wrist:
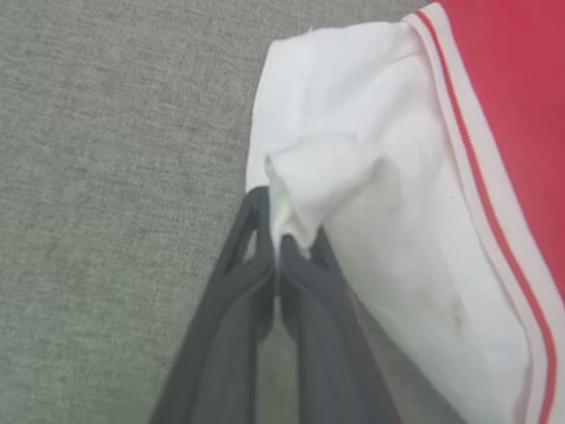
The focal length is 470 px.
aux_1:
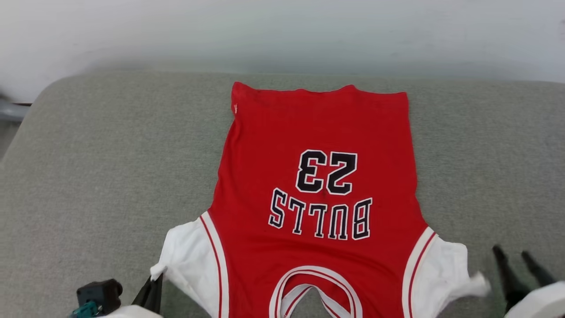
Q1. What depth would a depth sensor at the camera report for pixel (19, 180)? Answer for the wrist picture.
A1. 13.6 cm

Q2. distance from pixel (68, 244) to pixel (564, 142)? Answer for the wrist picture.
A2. 17.7 cm

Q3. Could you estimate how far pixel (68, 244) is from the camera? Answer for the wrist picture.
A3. 13.4 cm

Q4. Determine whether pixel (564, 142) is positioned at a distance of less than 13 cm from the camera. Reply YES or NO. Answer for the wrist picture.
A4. NO

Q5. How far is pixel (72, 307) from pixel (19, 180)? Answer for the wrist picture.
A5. 4.1 cm

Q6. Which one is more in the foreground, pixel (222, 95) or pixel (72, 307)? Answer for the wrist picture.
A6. pixel (72, 307)

